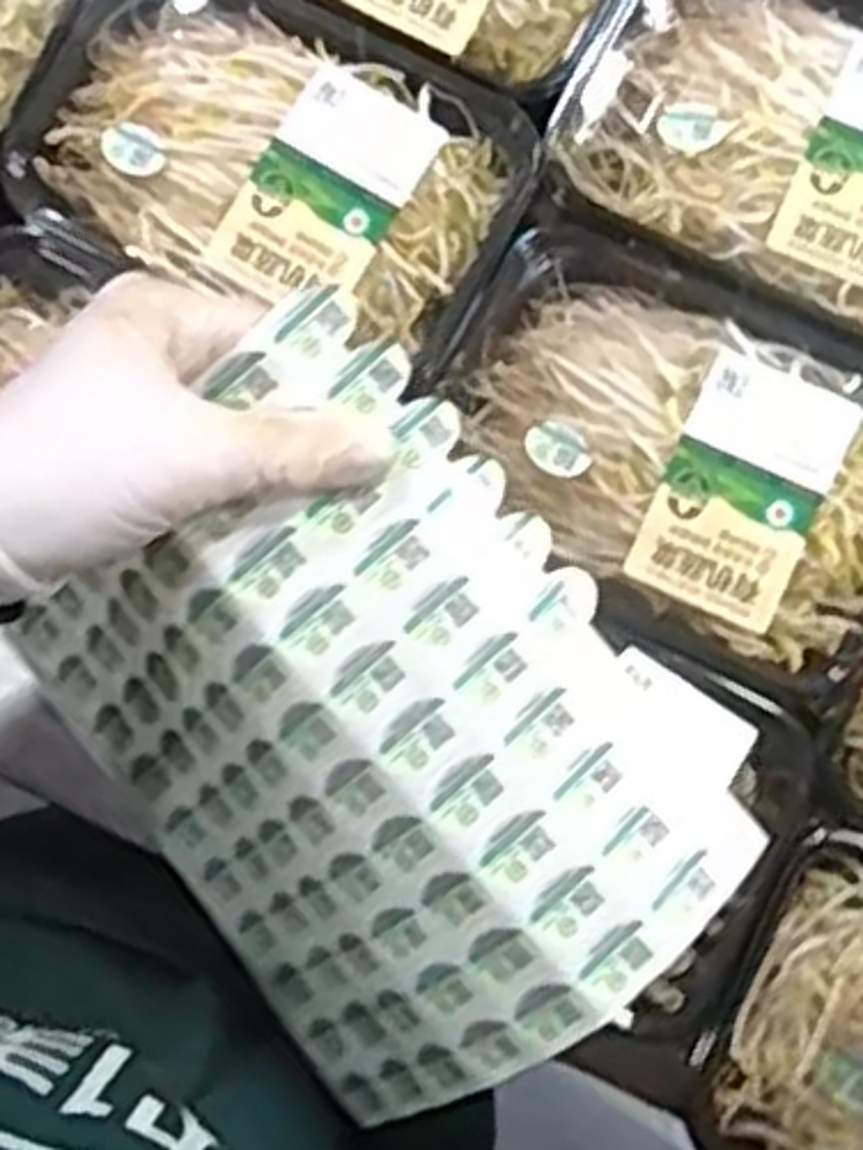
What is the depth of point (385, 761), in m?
0.412
